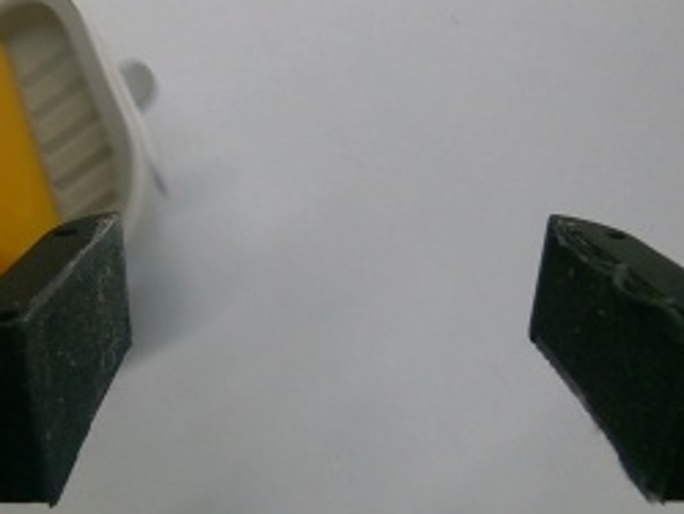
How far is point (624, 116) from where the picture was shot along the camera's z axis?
0.299 metres

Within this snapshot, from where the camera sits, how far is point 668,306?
80 millimetres

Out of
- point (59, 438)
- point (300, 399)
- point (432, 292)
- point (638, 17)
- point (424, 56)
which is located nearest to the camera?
point (59, 438)

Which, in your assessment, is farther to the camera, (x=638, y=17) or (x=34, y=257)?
(x=638, y=17)

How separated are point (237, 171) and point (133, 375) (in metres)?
0.095

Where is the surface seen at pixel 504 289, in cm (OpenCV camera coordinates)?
(6.4, 1.3, 24.2)

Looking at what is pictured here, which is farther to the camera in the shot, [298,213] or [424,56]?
[424,56]

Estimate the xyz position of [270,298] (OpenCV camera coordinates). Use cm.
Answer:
(-2.7, 1.6, 22.4)

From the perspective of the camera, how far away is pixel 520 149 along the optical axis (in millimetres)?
279

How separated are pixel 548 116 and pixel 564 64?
0.039m

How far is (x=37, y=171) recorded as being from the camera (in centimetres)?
18.9

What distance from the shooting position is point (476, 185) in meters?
0.265

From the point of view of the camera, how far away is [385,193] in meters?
0.256

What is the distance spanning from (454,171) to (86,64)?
0.514ft

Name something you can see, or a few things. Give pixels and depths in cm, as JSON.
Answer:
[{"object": "white case", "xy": [75, 114], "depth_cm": 20.5}]

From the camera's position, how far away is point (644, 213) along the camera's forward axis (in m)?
0.272

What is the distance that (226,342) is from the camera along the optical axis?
0.213 metres

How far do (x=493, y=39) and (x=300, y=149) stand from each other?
0.412 feet
